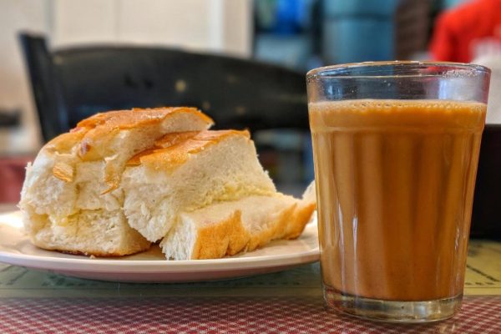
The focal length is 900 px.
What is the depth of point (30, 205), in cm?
38.9
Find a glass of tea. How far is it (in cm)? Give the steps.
Position in the image: (397, 184)
Opposite edges: (392, 320), (399, 62)
Size in the image = √((399 - 392)² + (320 - 62)²) = 258 px
Actual size ≈ 9.2 cm
Distance from the camera = focal length · actual size / size in the image = 900 · 9.2 / 258 = 32.1 cm
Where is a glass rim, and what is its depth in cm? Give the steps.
Position in the image: (388, 63)
Opposite edges: (306, 73), (488, 68)
Size in the image = √((488 - 306)² + (73 - 68)²) = 182 px
Actual size ≈ 6.6 cm
Distance from the camera = focal length · actual size / size in the image = 900 · 6.6 / 182 = 32.6 cm
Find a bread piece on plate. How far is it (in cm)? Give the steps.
Position in the image: (93, 179)
Opposite edges: (36, 245), (161, 108)
Size in the image = √((161 - 36)² + (245 - 108)²) = 185 px
Actual size ≈ 8.0 cm
Distance from the camera = focal length · actual size / size in the image = 900 · 8.0 / 185 = 38.9 cm
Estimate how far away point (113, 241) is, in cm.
38.0
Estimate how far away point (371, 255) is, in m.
0.323
